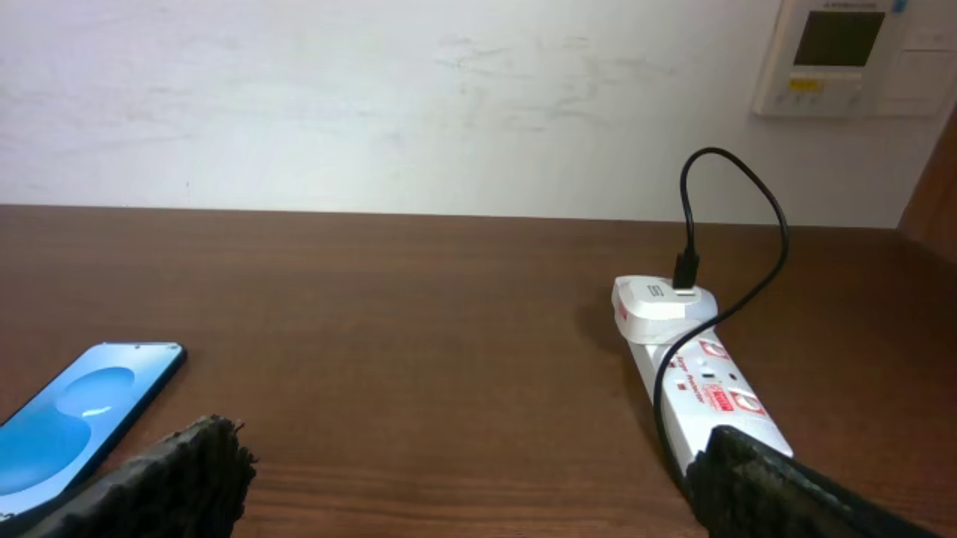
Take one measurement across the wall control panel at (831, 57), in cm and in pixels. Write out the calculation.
Physical span ≈ 13.6 cm
Opposite edges: (767, 56), (891, 59)
Span in the image = √((891 − 767)² + (59 − 56)²) = 124 px
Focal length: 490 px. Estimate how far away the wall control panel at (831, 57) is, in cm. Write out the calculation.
Depth = focal length × physical span / span in the image = 490 × 13.6 / 124 = 53.7 cm
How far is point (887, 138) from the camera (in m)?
0.584
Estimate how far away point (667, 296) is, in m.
0.357
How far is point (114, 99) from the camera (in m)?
0.561
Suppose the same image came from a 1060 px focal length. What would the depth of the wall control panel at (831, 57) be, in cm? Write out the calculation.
Depth = focal length × physical span / span in the image = 1060 × 13.6 / 124 = 116.3 cm
